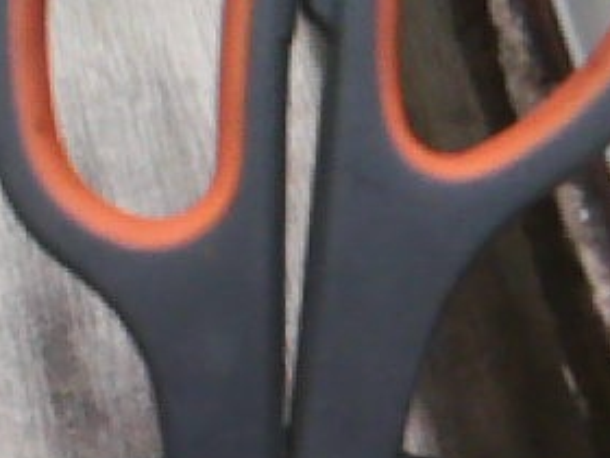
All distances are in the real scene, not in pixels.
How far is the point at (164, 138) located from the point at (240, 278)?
10.9 centimeters
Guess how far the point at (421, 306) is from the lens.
11.4 centimeters
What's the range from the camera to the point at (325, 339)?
11.1 centimeters
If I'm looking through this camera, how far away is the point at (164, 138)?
21.3 centimeters
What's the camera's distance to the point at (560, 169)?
11.4 centimeters
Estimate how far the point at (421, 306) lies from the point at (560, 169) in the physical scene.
2.1 centimeters
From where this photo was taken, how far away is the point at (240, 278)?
10.9 centimeters
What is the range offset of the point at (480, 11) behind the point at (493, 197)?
4.4 centimeters
